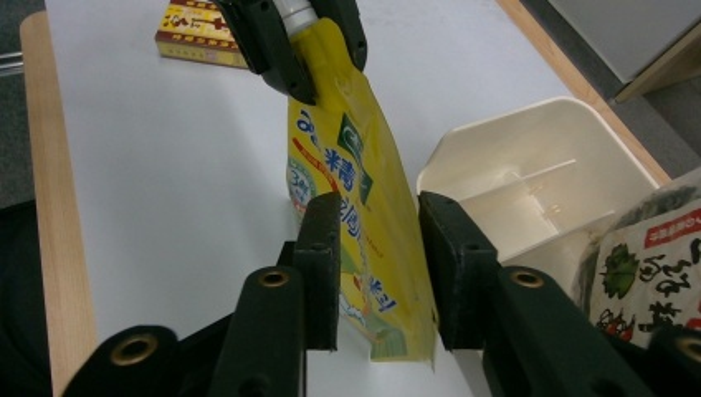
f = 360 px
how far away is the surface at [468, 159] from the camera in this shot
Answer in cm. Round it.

29 cm from the camera.

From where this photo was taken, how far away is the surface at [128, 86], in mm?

I'd estimate 329 mm.

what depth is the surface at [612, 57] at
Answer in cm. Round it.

Roughly 127 cm.

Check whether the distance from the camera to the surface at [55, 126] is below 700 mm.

Yes.

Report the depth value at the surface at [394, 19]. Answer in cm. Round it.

The camera is 42 cm from the surface at [394, 19].

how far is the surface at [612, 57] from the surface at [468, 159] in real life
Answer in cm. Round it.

Around 138 cm.

